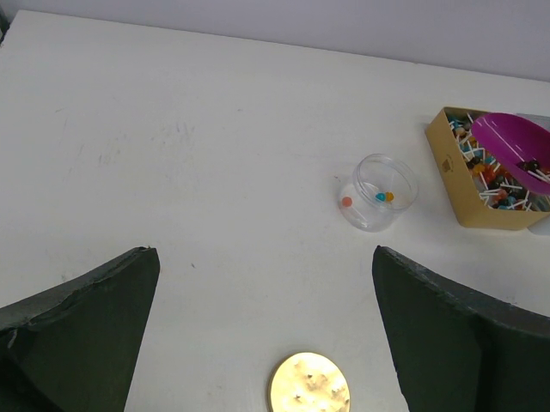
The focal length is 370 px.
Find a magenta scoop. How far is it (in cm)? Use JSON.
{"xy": [518, 142], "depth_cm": 39.5}
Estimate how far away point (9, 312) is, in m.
0.081
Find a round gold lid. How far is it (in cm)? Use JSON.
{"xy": [308, 386], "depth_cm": 36.9}
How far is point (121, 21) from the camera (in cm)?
62.2
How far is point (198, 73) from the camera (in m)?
0.590
